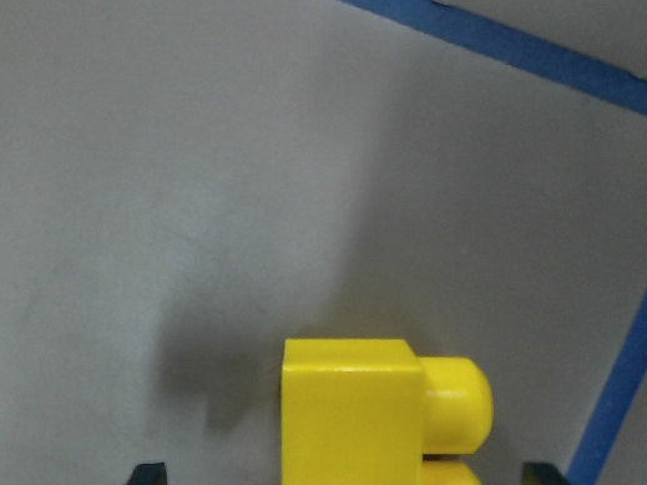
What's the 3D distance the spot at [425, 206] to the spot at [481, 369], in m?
approximately 0.054 metres

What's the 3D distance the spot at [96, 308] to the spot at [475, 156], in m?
approximately 0.125 metres

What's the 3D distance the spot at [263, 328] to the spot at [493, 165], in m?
approximately 0.086 metres

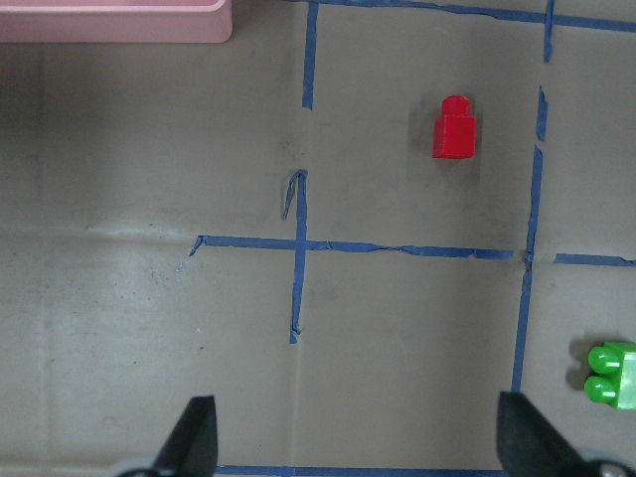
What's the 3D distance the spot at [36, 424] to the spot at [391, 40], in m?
approximately 0.523 metres

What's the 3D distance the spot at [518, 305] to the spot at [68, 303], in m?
approximately 0.458 metres

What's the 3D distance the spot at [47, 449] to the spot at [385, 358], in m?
approximately 0.359 metres

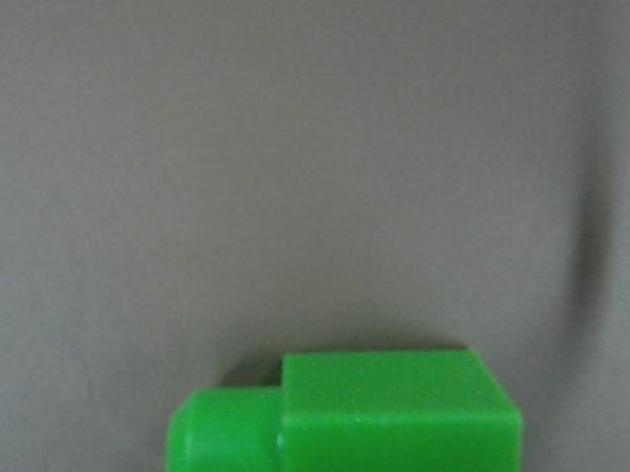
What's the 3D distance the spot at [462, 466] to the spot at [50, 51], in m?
approximately 0.101 metres

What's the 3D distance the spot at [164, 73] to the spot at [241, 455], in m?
approximately 0.069 metres

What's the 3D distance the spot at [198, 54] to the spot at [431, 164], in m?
approximately 0.047 metres

